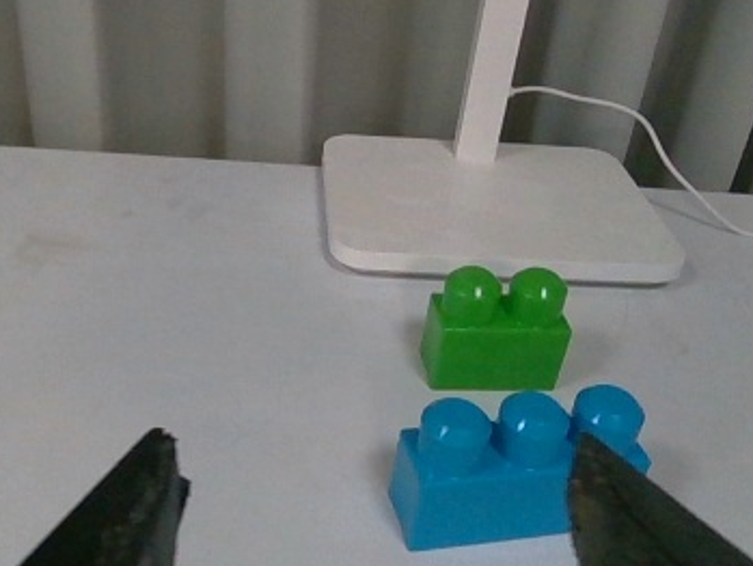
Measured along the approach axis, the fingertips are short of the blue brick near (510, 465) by 0.175 m.
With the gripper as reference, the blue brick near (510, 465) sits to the right.
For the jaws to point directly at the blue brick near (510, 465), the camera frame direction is down.
